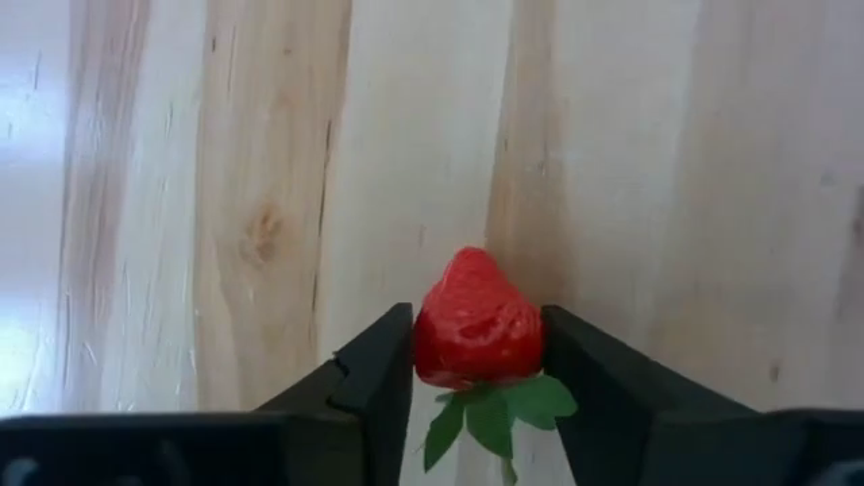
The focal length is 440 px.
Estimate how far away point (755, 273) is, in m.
0.113
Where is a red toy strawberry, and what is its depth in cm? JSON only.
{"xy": [478, 328], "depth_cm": 9.2}
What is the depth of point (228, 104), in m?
0.126
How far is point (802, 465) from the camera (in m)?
0.037
